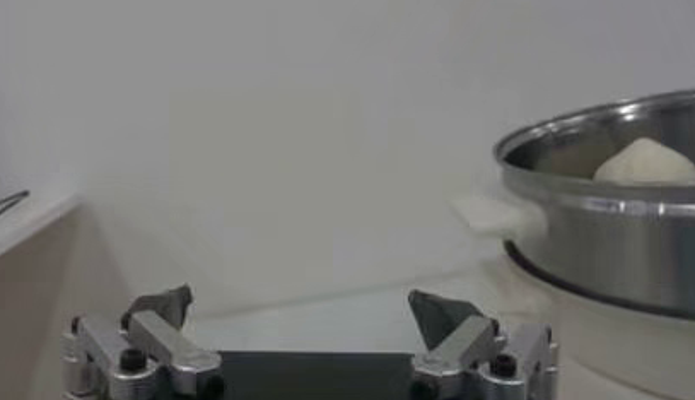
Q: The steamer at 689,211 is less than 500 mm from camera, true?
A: yes
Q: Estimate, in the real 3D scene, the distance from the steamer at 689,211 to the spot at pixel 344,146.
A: Roughly 454 mm.
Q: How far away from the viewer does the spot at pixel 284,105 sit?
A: Its depth is about 702 mm.
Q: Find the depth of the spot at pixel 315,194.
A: The depth is 731 mm.
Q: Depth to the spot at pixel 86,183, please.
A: I'd say 729 mm.
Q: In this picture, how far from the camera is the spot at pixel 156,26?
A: 677 mm.
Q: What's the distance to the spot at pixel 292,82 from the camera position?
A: Roughly 695 mm.
